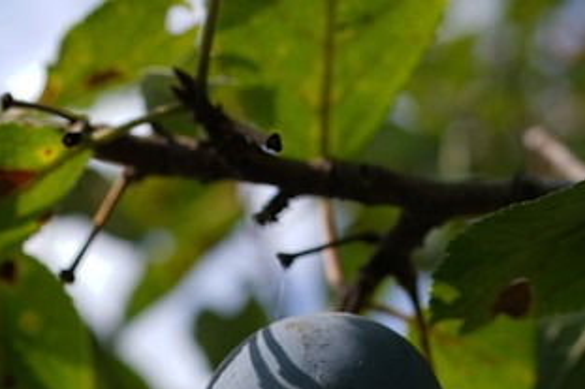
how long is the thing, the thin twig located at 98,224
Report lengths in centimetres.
1.5

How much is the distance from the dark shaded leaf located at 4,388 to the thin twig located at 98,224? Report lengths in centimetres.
4.0

